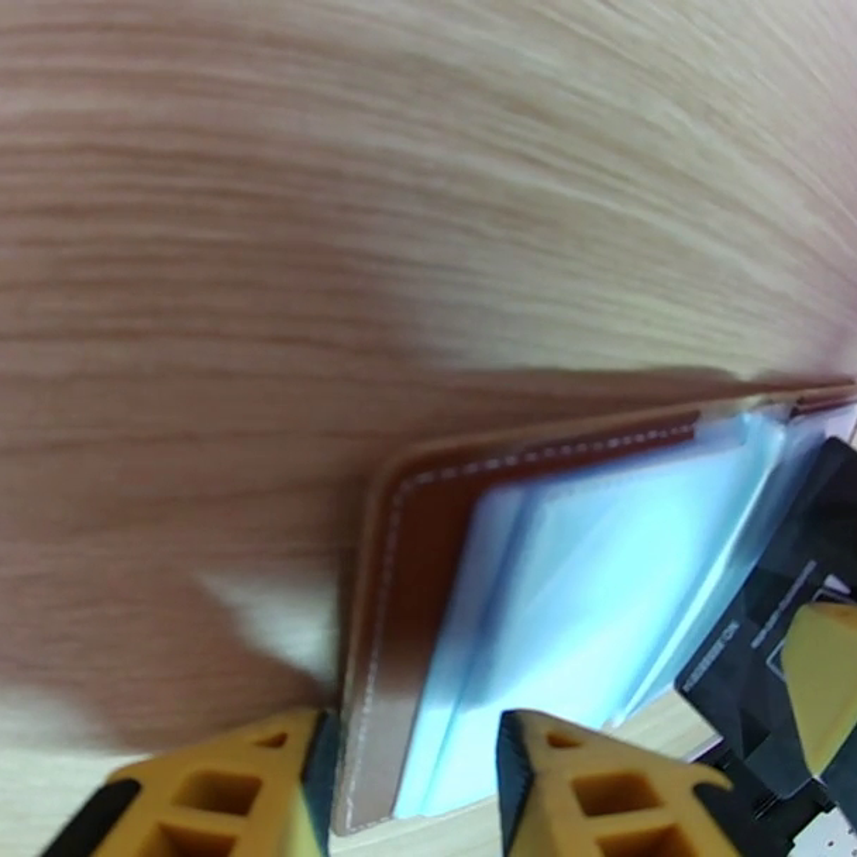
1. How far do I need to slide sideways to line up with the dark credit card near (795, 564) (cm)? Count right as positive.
9.8
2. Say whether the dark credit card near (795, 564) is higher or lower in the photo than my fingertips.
higher
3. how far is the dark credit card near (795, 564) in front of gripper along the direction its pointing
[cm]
3.7
